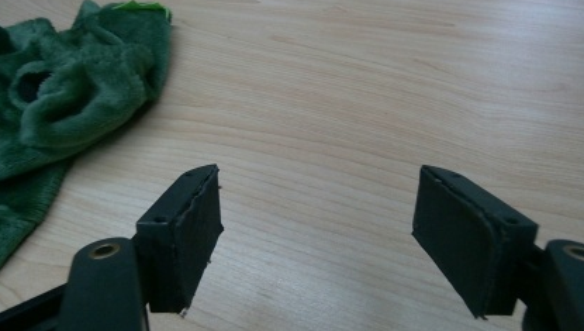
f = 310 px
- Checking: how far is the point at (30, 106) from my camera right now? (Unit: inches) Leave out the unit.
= 6.3
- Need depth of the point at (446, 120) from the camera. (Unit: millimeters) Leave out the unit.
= 190
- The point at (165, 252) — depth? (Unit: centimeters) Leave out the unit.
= 6.7
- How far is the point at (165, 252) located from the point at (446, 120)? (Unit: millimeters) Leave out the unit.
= 181
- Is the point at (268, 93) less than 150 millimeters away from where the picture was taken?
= no
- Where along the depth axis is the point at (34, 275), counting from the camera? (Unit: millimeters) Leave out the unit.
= 145
